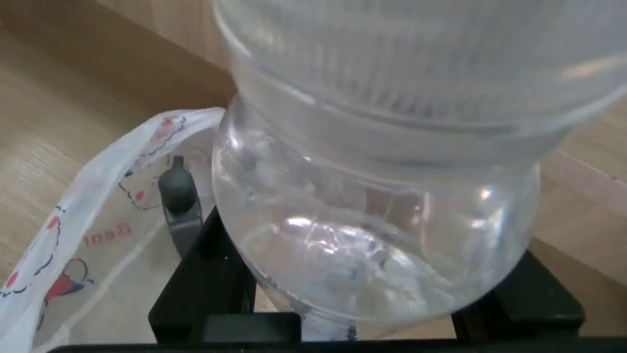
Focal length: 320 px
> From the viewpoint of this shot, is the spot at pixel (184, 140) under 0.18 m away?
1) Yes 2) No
2
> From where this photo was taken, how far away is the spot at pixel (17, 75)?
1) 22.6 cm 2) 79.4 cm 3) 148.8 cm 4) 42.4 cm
4
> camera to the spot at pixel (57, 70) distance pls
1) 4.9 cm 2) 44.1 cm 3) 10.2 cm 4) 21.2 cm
2
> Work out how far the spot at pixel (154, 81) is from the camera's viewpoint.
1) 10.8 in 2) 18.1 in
2
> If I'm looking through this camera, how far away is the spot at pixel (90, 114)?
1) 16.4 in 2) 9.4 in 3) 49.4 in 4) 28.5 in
1
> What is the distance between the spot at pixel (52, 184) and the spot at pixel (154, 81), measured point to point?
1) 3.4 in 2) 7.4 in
2
